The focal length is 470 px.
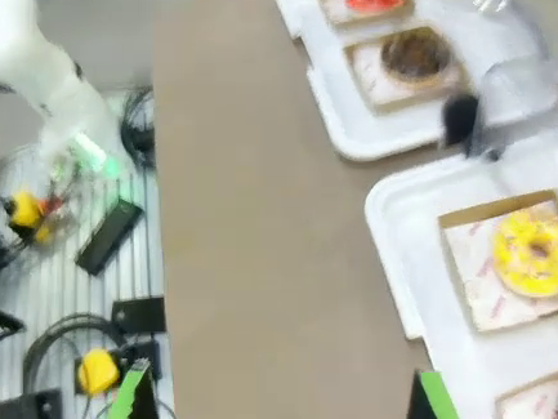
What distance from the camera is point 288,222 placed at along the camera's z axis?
54.4cm

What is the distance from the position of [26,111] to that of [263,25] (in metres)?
2.305

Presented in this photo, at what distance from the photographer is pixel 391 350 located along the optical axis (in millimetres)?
435

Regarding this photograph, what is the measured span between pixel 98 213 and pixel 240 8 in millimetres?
467

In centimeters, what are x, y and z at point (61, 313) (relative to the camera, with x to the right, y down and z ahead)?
(-38.0, 17.6, 73.9)

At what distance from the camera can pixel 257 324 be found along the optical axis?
48.6 centimetres

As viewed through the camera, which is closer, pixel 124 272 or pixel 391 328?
pixel 391 328

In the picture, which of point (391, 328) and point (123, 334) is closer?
point (391, 328)

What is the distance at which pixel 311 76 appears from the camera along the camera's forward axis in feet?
2.060

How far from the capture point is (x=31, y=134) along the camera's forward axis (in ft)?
7.690

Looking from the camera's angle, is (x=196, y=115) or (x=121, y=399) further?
(x=196, y=115)

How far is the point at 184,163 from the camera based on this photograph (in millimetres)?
642

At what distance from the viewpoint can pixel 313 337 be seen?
46.3 centimetres

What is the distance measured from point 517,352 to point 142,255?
1.938ft

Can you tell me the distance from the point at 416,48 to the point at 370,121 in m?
0.137

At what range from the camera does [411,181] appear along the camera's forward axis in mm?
503

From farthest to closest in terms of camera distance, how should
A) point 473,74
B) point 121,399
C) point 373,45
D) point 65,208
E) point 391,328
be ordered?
point 65,208
point 373,45
point 473,74
point 391,328
point 121,399

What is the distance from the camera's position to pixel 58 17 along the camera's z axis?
120.18 inches

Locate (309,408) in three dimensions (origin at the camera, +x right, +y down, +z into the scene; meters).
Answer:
(0.032, 0.192, 0.424)

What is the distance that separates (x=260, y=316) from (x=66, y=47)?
286.6 centimetres

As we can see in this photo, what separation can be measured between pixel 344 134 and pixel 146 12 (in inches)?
99.38

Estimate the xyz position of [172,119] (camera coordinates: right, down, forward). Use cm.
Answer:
(-16.3, -14.1, 69.8)

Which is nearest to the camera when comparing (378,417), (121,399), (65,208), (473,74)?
(121,399)
